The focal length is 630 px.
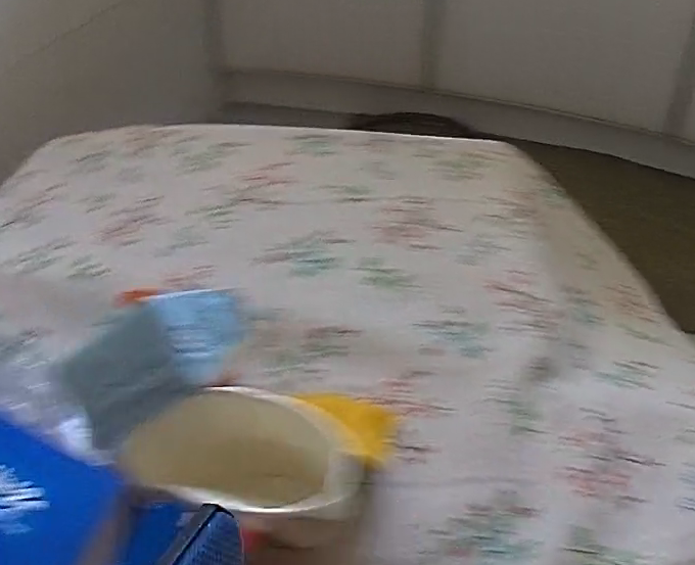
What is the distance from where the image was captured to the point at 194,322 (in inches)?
8.65

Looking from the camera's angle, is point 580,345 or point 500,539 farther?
point 580,345

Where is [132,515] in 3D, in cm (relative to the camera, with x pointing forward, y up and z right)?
(19.3, -7.4, -7.5)

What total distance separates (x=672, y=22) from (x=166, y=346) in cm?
87.4

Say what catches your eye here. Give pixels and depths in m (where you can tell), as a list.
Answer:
- grey-blue packet (165, 345): 0.198 m
- white cup (257, 463): 0.219 m
- yellow wrapper (359, 427)

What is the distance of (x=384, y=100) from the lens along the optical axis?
1.055 metres

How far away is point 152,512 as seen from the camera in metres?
0.196

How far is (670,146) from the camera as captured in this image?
0.915 metres

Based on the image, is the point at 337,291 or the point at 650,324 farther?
the point at 650,324

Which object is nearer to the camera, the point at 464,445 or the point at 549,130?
the point at 464,445

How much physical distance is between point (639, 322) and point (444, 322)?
16.8cm

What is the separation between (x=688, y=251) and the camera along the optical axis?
2.641 ft

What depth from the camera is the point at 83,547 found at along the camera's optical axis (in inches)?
6.82

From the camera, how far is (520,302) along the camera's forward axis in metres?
0.368

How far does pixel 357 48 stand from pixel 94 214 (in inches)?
26.26

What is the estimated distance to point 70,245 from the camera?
429mm

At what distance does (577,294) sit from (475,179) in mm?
118

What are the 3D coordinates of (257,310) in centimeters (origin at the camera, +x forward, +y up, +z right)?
(37.0, -1.5, -5.4)
